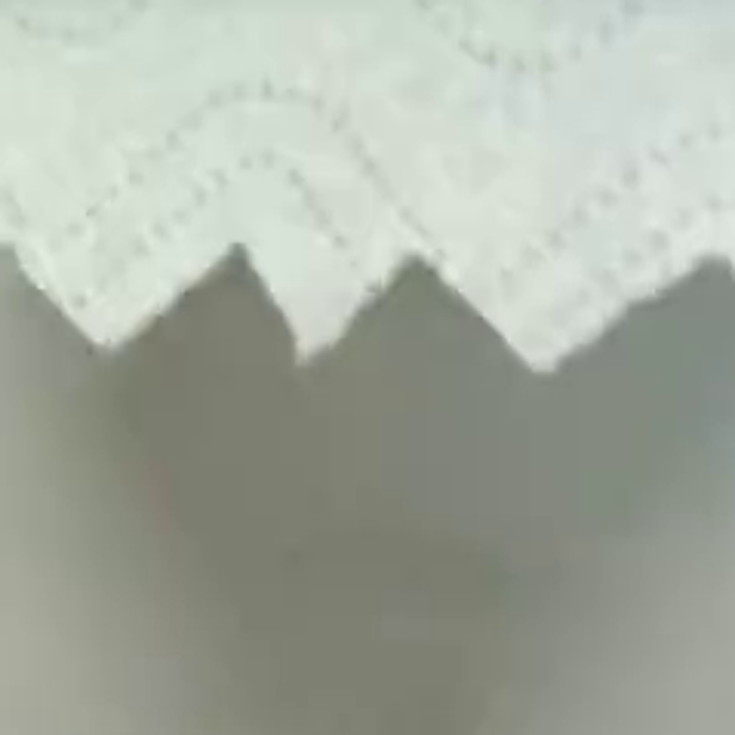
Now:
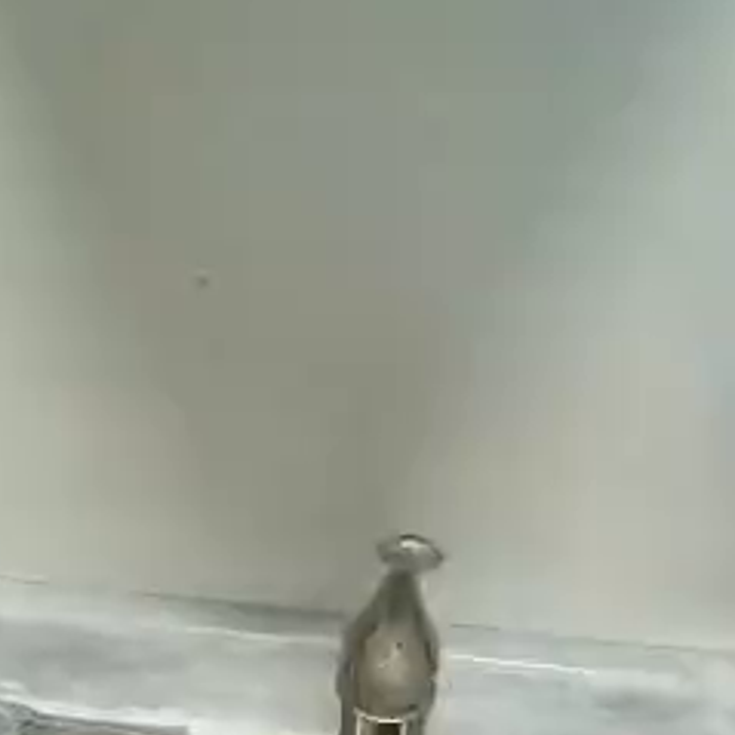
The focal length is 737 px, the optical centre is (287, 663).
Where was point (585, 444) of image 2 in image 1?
[682, 710]
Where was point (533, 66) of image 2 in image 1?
[635, 363]
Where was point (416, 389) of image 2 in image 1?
[495, 649]
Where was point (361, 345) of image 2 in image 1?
[437, 607]
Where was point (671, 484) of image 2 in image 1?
out of view
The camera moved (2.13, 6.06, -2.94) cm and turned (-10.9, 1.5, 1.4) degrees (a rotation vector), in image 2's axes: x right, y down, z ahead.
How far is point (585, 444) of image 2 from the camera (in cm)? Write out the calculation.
Match in image 1: (682, 710)
Lens distortion: small
Without the rotation = (682, 710) rotated by (10.9, -1.5, -1.4) degrees = (660, 560)
Shift in y = 560 - 444 = 116 px
Pixels from centre = 560 - 663 = -103 px
Depth = (focal length * move down - pixels from centre * move ahead) / shift = (737 * 6.06 - (-103) * (-2.94)) / 116 = (4466.22 - 302.82) / 116 = 4163.4 / 116 = 35.9 cm
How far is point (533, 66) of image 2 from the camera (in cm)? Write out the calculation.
Match in image 1: (635, 363)
Lens distortion: too large to triangulate
Depth ≈ 25.3 cm
